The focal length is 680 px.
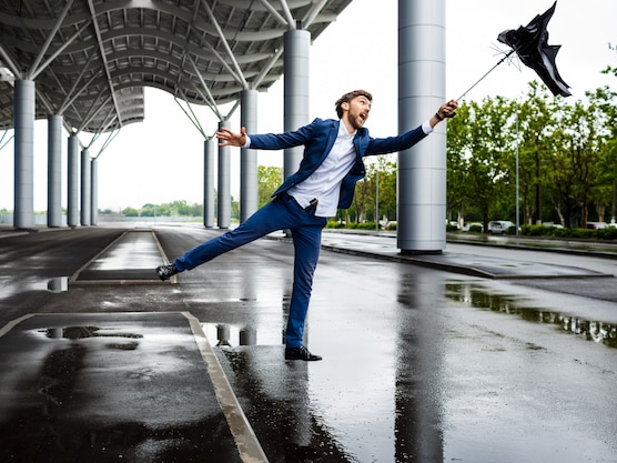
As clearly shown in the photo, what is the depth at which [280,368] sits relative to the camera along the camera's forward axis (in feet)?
19.2

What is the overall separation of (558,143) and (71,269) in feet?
154

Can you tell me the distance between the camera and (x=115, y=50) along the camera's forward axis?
205 feet

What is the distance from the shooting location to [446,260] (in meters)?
19.0

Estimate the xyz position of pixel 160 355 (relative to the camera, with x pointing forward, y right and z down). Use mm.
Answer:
(5746, -1263, 1059)

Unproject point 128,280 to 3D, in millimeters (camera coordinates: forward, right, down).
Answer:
(12541, -3356, 909)

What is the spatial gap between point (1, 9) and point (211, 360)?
157ft

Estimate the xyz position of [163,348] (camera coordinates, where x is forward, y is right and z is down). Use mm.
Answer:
(6070, -1304, 1049)

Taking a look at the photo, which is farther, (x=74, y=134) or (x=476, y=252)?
(x=74, y=134)

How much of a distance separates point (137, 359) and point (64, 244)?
26.1 meters

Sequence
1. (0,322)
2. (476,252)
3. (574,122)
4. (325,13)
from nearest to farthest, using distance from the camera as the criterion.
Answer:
(0,322) < (476,252) < (325,13) < (574,122)

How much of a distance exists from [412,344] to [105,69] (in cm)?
5862

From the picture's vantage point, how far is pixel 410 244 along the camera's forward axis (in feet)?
72.8

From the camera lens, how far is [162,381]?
16.0 feet

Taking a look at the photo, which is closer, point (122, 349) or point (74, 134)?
point (122, 349)

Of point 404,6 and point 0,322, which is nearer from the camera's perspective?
point 0,322

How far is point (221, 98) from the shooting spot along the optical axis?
69505 millimetres

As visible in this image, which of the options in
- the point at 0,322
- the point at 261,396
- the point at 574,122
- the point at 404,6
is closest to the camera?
the point at 261,396

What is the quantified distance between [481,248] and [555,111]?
94.0 feet

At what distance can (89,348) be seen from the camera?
237 inches

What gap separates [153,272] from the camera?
14.1 meters

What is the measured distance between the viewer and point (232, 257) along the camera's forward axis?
74.2 feet

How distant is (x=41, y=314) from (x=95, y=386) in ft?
12.3
